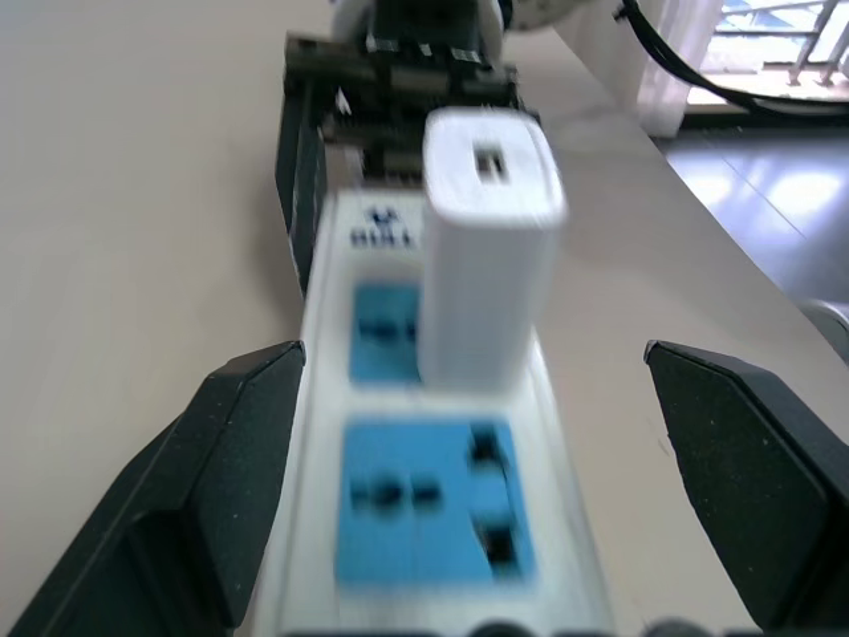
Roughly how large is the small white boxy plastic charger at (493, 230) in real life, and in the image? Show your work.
Physical span ≈ 5.7 cm
Edge pixels: (488, 390), (497, 111)
Span in the image = √((497 - 488)² + (390 - 111)²) = 279 px
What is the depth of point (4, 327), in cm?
16.5
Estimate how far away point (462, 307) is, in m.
0.10
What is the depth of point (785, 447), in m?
0.06
